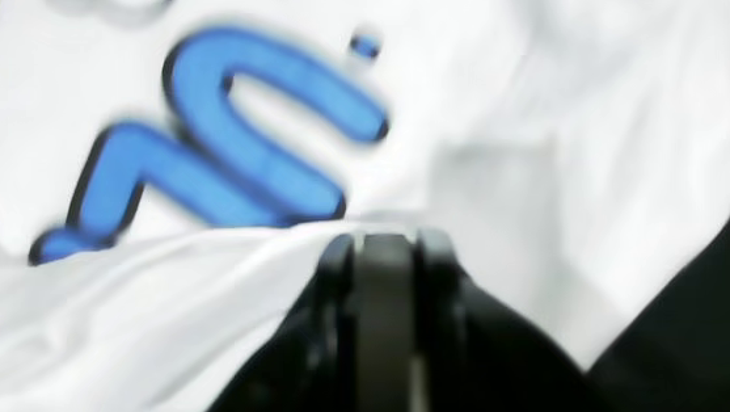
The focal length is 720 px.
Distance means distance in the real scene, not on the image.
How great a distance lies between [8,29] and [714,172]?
0.23m

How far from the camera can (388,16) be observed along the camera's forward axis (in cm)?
24.4

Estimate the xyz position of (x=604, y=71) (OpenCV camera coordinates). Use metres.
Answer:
(0.078, -0.043, 0.233)

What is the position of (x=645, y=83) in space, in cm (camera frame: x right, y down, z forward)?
(9.1, -3.9, 23.3)

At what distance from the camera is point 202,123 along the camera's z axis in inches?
9.24

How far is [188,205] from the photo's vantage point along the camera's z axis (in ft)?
0.75

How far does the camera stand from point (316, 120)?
0.779 feet

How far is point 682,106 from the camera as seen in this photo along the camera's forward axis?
23.4 cm

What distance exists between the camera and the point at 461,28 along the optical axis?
243 millimetres

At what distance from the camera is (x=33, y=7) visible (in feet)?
0.78

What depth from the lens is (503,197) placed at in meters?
0.23

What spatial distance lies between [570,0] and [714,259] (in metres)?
0.10

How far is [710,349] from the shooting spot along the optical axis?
0.23 meters

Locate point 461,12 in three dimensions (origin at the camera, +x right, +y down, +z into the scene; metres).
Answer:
(0.033, -0.063, 0.244)

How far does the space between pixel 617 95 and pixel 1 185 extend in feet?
0.64
